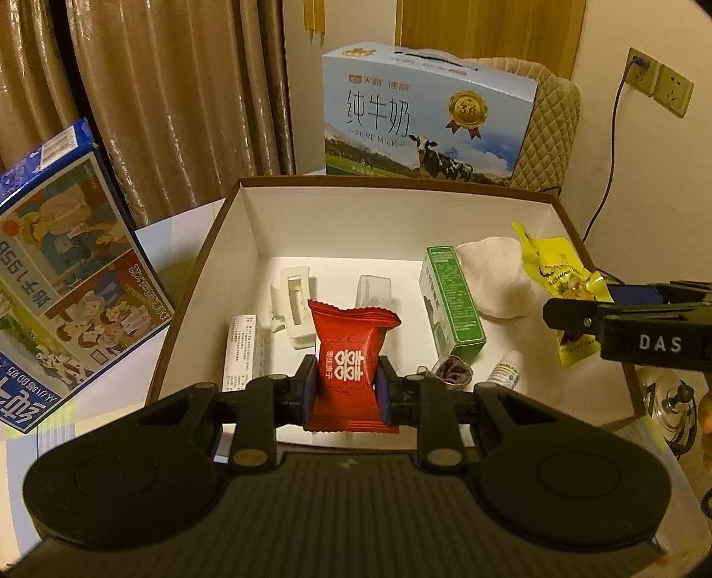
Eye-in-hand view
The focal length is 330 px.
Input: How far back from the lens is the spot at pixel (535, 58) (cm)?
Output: 49.3 centimetres.
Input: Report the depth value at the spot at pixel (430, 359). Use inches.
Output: 12.4 inches.
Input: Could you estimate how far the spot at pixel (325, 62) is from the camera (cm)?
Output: 37.0 centimetres.
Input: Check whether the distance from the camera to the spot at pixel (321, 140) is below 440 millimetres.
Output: No.
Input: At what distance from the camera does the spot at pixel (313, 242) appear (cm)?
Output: 38.3 centimetres.
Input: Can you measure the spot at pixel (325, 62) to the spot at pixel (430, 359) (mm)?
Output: 388 millimetres.
